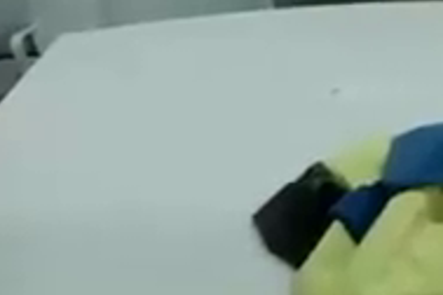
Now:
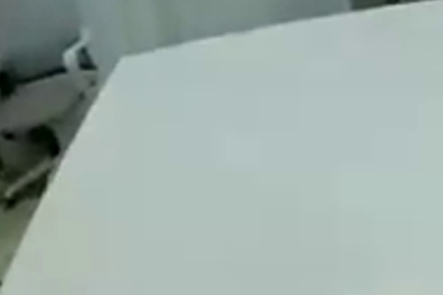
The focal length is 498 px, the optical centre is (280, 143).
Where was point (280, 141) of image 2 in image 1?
[185, 94]
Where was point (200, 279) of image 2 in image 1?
[101, 177]
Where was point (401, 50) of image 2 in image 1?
[307, 38]
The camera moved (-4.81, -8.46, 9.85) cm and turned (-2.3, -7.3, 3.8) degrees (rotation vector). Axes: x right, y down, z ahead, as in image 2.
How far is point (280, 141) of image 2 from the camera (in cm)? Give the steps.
Same point in image 1: (185, 94)
Lens distortion: small
With the camera's turn undone = (185, 94) rotated by (2.3, 7.3, -3.8) degrees = (246, 79)
Parallax in y = 79 - 141 = -62 px
Pixels from centre = 79 - 143 = -64 px
Depth = (focal length · move down - pixels from centre · move ahead) / parallax = (498 · (-8.46) - (-64) · 9.85) / (-62) = (-4213.08 - (-630.4)) / (-62) = -3582.68 / (-62) = 57.8 cm
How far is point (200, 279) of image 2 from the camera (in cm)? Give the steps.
Same point in image 1: (101, 177)
Lens distortion: too large to triangulate
Depth ≈ 38.2 cm
